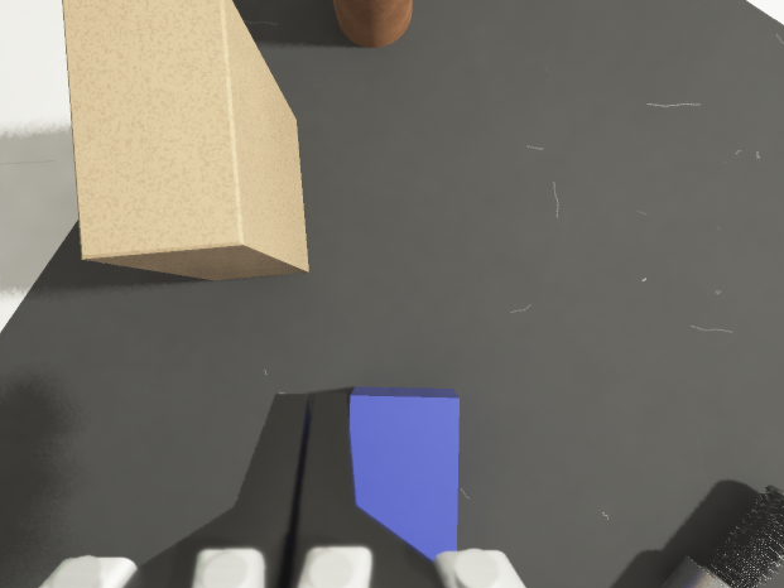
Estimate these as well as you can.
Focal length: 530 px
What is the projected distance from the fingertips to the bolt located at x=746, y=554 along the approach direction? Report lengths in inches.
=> That'd be 2.2 in.
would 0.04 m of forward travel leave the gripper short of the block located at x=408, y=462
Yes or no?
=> yes
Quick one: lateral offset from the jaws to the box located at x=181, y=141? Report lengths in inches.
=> Probably 1.5 in to the left.
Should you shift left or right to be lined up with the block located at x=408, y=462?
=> Looks like right.
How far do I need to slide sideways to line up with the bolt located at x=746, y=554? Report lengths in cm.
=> Roughly 15.1 cm to the right.
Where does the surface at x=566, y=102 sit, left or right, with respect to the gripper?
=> Right for the surface at x=566, y=102.
